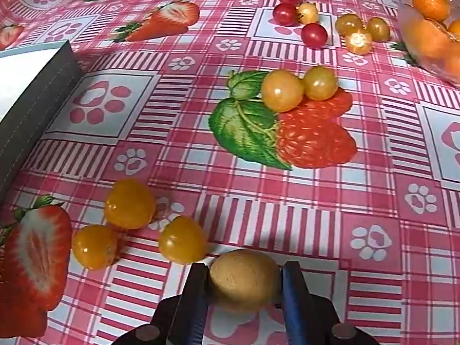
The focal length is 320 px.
| object width the tan round fruit near column 244, row 279 | 0.025 metres |
